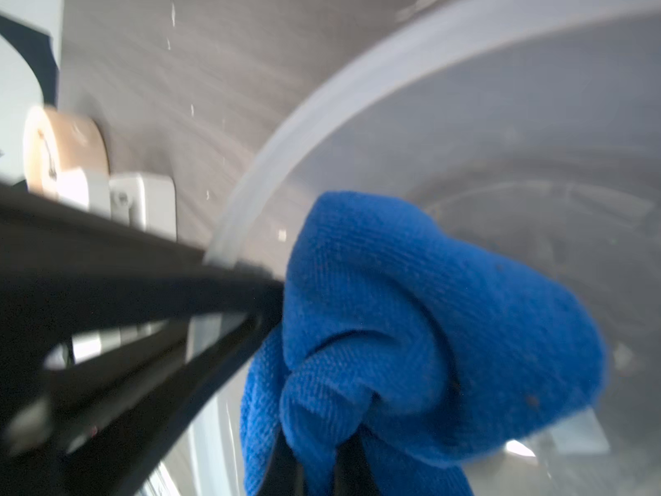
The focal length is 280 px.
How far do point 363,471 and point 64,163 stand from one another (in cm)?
35.3

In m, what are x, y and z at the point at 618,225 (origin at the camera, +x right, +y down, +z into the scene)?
(0.088, -0.006, 0.085)

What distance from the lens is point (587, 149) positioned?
87mm

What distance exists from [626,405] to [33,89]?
25.59 inches

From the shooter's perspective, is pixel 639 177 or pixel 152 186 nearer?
pixel 639 177

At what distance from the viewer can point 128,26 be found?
24.3cm

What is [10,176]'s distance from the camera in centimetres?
41.9

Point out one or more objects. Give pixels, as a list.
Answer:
- blue microfibre cloth (416, 322)

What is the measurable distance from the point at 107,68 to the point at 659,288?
413 millimetres

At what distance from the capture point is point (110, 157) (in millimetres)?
291

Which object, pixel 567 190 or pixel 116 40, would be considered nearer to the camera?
pixel 567 190

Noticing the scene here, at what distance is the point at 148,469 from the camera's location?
63 millimetres

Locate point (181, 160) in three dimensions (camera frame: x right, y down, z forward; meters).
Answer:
(-0.115, -0.062, 0.215)

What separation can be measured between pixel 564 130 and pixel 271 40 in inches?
5.75

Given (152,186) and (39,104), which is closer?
(152,186)

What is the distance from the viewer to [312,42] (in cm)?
14.1

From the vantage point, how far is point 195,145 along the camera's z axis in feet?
0.668

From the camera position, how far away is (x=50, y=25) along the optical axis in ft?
1.216
